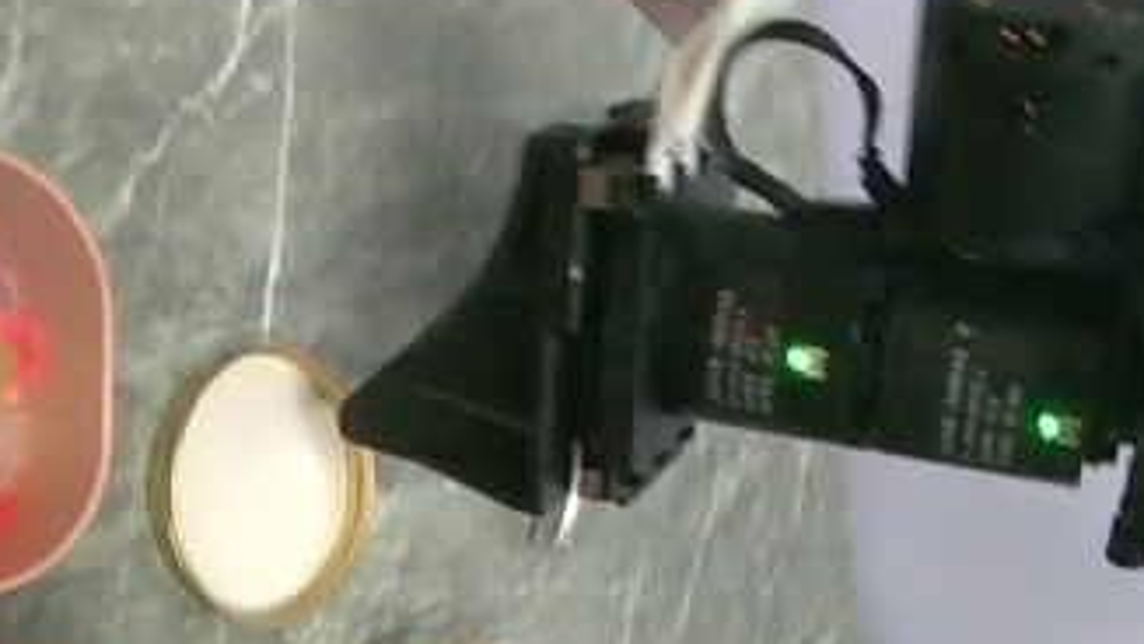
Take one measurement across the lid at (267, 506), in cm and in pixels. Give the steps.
True span: about 8.5 cm
Opposite edges: (213, 372), (311, 611)
Span in pixels = sqrt((311 - 213)^2 + (611 - 372)^2) = 258 px
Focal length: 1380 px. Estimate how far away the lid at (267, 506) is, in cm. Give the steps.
Distance from the camera = focal length * true span / span in pixels = 1380 * 8.5 / 258 = 45.5 cm
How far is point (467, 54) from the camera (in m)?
0.497
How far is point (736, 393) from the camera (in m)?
0.345
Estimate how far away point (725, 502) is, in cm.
65.6
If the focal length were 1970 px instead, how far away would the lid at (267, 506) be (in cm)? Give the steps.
Distance from the camera = focal length * true span / span in pixels = 1970 * 8.5 / 258 = 64.9 cm
